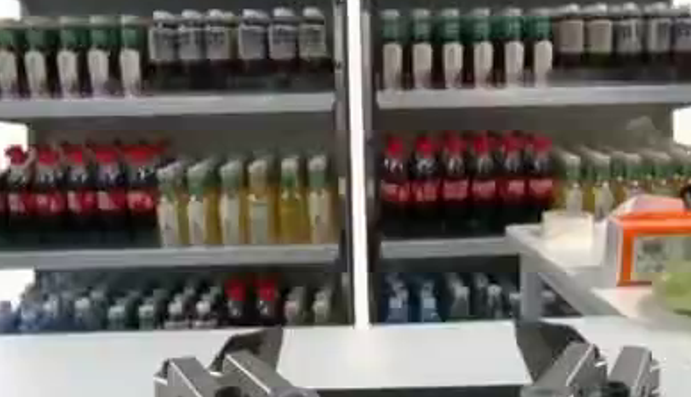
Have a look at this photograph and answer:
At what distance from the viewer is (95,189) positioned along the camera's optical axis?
1.452 metres

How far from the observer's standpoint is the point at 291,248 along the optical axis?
1406 millimetres

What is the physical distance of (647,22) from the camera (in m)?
1.377

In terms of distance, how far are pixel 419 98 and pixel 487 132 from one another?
13.59 inches

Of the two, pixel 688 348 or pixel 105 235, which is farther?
pixel 105 235

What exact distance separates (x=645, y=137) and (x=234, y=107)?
1184mm

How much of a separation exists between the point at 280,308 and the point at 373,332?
33.71 inches

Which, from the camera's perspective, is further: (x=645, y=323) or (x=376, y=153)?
(x=376, y=153)

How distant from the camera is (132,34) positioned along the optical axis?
145.0 centimetres

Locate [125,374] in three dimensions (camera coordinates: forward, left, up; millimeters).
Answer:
(577, 210, -169)

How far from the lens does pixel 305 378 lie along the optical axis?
21.76 inches

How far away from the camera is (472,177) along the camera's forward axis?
55.79 inches

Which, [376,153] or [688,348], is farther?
[376,153]

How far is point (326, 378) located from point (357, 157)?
77.3 centimetres

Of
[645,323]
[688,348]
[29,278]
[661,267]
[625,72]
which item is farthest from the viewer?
[29,278]

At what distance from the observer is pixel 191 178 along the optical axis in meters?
1.441

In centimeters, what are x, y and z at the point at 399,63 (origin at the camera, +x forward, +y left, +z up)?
(141.2, -13.2, 32.2)

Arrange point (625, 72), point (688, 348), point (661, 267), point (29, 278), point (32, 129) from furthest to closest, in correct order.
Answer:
1. point (29, 278)
2. point (32, 129)
3. point (625, 72)
4. point (661, 267)
5. point (688, 348)

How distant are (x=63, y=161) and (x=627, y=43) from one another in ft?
4.597

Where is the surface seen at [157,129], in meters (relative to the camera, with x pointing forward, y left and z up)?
(1.725, 0.532, 0.197)

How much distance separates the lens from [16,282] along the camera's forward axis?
2.118m

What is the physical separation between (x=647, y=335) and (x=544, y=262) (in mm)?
374

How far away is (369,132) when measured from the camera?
1.297 metres
